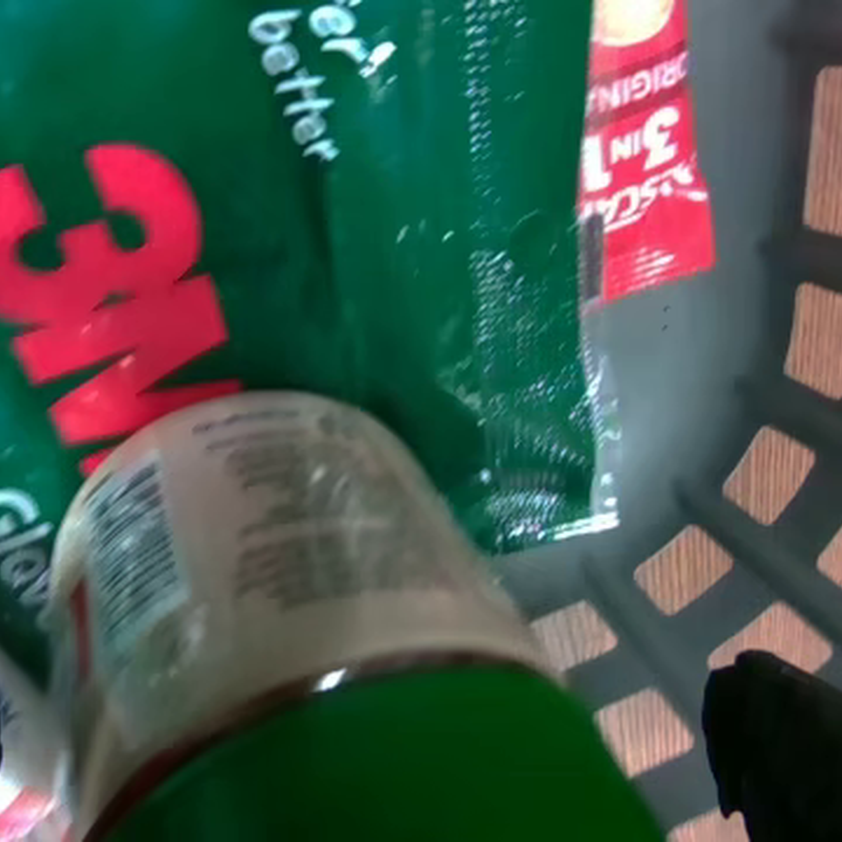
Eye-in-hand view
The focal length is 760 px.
1. If I want the fingers aimed exactly at the green packet, how do I shift them without going forward (inches)? Roughly is fine.
2 inches left / 2 inches up
2. Quick one: depth of the round green lid (inches)? Roughly is fine.
approximately 3 inches
3. how far in front of the tool tip is the green packet, along the approach
(Unit: inches) Roughly is fine.
approximately 1 inch
